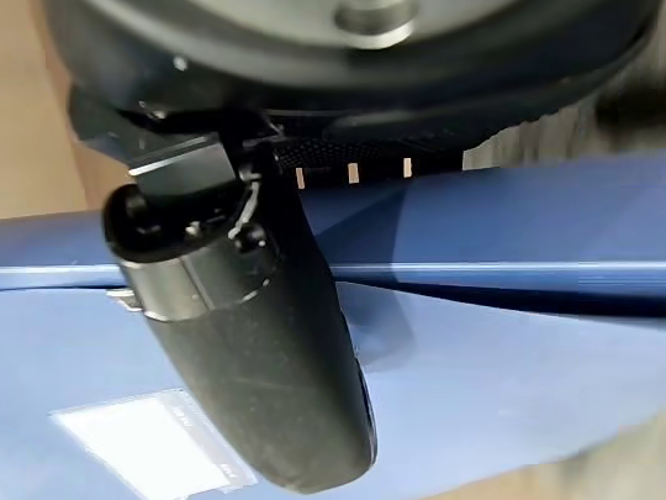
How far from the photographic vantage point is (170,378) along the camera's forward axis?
136 millimetres

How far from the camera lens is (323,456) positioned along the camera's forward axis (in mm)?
78

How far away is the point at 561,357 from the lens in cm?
10.7

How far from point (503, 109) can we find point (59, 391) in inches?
6.70

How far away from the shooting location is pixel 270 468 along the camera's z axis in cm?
7.9

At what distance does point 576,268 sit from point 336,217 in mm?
59

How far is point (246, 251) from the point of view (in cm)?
6.2

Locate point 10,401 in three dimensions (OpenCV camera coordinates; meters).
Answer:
(-0.123, 0.058, 0.144)

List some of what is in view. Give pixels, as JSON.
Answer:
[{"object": "blue cover", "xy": [501, 370]}]

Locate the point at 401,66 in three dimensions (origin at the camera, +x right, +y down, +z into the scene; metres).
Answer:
(0.009, -0.025, 0.051)

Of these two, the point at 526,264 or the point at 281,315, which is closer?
the point at 281,315

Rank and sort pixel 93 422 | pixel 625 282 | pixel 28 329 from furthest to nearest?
1. pixel 93 422
2. pixel 28 329
3. pixel 625 282

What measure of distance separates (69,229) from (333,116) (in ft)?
0.347

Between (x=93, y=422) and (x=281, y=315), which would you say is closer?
(x=281, y=315)

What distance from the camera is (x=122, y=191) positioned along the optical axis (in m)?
0.071

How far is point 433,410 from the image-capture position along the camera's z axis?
0.443 ft

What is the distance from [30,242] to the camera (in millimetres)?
120

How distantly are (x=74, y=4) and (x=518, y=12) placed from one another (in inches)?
2.05
